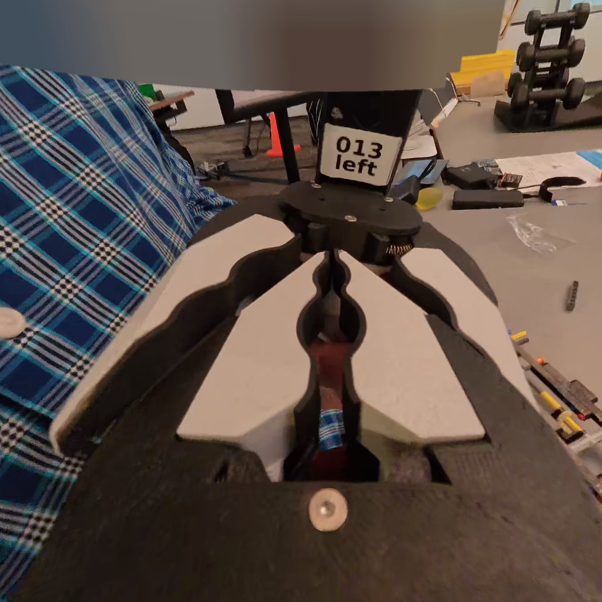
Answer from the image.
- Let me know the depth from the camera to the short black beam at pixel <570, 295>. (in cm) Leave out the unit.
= 37.4
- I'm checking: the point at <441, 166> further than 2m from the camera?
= nope
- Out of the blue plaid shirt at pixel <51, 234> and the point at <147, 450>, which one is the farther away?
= blue plaid shirt at pixel <51, 234>
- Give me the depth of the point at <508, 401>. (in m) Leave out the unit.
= 0.068
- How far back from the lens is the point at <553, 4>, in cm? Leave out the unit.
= 332.8
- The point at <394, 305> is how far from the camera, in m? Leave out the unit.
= 0.097
